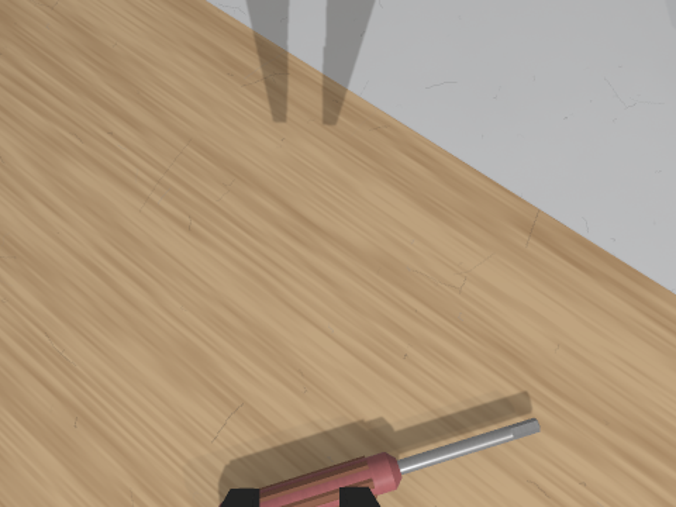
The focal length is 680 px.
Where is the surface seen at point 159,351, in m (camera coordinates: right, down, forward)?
(-0.069, 0.038, 0.260)

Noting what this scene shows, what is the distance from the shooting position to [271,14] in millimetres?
313

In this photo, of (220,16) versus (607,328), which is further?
(220,16)

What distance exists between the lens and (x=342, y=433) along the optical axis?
0.809 feet

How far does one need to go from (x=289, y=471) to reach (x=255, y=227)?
0.097 meters

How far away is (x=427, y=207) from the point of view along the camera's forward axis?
27.6cm

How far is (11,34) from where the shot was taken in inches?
12.45

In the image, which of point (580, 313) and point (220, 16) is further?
point (220, 16)

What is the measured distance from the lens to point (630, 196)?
0.274 metres

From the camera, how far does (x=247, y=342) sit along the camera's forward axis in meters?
0.259

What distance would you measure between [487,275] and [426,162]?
0.054 metres

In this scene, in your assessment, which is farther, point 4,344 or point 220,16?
point 220,16

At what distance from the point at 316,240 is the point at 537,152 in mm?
98

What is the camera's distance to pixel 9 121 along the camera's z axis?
0.982ft

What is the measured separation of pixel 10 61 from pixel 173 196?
0.111 m

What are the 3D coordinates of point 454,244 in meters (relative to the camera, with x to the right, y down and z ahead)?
(0.046, -0.004, 0.270)

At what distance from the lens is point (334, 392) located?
0.252 m
